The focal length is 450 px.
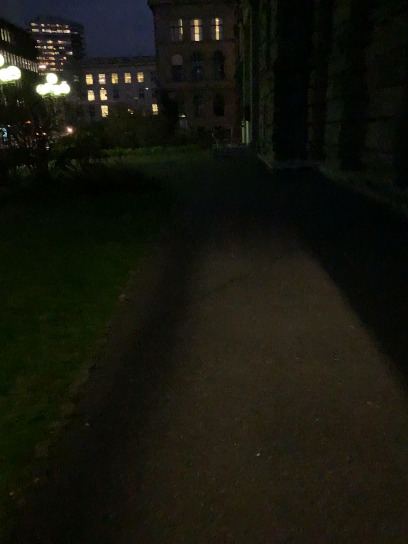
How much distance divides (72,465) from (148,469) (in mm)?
350

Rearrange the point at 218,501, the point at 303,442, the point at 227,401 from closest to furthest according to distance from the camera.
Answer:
1. the point at 218,501
2. the point at 303,442
3. the point at 227,401

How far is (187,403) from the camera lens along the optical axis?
7.77ft

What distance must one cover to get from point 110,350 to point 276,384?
1.13 metres

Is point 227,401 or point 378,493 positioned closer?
point 378,493

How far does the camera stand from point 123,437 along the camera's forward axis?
7.02 ft

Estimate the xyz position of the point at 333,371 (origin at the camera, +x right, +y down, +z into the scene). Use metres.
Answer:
(0.75, 0.61, 2.59)

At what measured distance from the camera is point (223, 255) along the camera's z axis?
4922 millimetres

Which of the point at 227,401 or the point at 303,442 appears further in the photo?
the point at 227,401

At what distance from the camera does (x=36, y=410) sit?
2355 mm

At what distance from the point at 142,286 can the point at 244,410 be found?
2024mm

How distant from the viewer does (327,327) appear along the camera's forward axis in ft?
10.3

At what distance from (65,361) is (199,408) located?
3.30ft

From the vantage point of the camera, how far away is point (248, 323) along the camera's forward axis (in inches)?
128

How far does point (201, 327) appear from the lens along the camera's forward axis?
10.6ft

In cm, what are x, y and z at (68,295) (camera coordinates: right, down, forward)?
(-117, 25, 390)

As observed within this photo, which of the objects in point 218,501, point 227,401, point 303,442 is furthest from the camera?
point 227,401

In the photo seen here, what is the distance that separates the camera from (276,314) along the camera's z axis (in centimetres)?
337

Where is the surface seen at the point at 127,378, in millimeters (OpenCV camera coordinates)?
(-444, 659, 2643)

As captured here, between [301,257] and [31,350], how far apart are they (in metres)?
2.87

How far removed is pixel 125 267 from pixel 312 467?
3.13 m

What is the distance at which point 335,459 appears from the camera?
194 cm

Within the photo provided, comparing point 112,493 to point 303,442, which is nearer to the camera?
point 112,493
